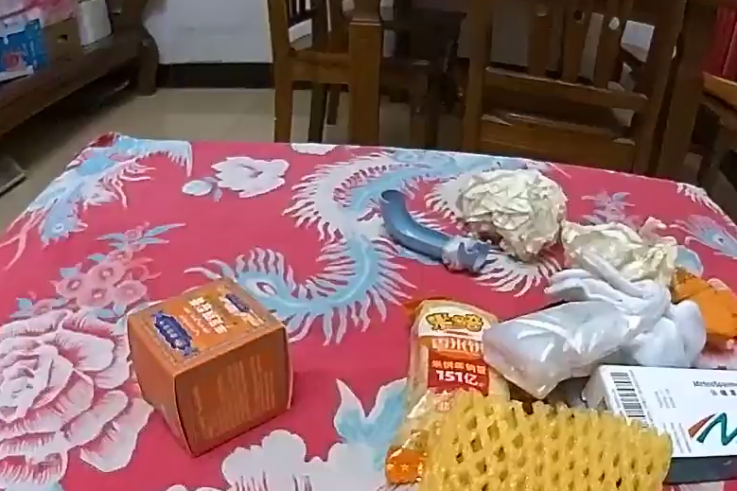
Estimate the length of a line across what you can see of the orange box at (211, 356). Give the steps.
True size: about 6.1 cm
Edges: (182, 294), (246, 431)
Size in the image = sqrt((246 - 182)^2 + (431 - 294)^2) = 151 px
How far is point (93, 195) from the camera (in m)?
0.404
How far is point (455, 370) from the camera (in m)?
0.234
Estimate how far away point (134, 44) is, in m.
2.284
